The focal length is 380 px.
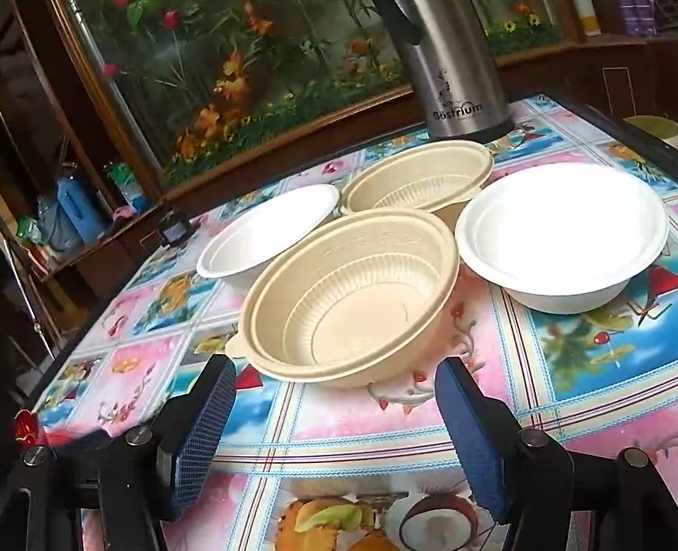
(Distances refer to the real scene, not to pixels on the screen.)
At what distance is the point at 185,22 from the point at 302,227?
1240 millimetres

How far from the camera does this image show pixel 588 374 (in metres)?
0.150

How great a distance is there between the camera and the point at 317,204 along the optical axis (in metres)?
0.360

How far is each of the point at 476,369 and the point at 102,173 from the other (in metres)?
1.750

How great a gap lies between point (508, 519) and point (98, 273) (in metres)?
1.885

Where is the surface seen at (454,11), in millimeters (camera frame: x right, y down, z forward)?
(136, -307, 348)

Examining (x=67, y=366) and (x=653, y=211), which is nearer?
(x=653, y=211)

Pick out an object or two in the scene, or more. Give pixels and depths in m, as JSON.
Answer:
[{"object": "steel thermos jug", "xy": [436, 36], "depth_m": 0.366}]

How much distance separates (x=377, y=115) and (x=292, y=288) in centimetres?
106.2

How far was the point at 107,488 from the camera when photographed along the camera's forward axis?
5.7 centimetres

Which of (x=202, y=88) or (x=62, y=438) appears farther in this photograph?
(x=202, y=88)

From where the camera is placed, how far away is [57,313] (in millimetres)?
1870

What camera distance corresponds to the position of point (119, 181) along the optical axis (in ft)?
4.517

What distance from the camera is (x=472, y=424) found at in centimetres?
8.4

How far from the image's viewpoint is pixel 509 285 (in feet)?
0.541

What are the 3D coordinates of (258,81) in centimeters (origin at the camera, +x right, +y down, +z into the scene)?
(-28.8, -70.1, 121.2)

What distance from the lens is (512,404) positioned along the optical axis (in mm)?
160

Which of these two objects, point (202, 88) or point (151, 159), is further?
point (151, 159)
